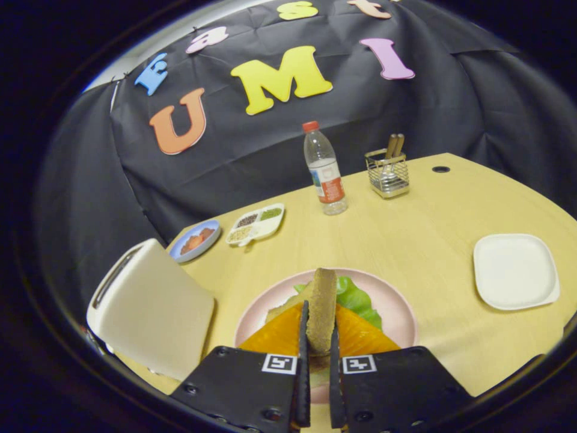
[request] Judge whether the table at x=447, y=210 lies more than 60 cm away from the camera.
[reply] no
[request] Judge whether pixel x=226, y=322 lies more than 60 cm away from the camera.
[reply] no
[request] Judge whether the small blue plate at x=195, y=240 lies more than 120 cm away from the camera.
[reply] no
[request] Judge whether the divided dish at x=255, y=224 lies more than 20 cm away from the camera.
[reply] yes
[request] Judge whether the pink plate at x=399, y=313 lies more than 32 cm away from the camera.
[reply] no
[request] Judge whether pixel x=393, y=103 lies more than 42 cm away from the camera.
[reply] yes
